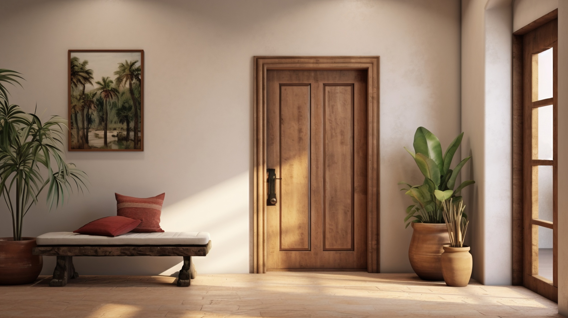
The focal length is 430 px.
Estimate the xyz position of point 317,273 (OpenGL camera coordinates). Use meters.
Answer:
(0.36, -1.23, -4.64)

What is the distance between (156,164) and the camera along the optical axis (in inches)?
181

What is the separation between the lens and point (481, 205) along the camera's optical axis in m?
4.22

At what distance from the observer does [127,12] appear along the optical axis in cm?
461

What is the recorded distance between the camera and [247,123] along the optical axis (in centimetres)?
462

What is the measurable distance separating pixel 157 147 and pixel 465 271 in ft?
10.9

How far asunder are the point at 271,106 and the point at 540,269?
304 cm

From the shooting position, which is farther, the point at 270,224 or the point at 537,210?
the point at 270,224

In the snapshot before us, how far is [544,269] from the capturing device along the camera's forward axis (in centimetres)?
382

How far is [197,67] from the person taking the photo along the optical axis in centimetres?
461

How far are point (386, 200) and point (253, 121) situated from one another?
5.47 ft

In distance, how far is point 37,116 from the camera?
419 centimetres

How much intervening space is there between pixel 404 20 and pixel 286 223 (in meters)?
2.56

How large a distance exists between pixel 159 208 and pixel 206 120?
104 cm

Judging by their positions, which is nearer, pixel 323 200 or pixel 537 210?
pixel 537 210

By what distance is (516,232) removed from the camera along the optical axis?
162 inches

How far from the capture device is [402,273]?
463cm

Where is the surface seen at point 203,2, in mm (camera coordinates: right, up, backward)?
(-860, 1682, -4621)

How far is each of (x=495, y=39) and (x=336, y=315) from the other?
3009mm

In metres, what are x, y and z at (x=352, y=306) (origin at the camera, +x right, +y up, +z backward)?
(0.53, -1.16, -3.38)
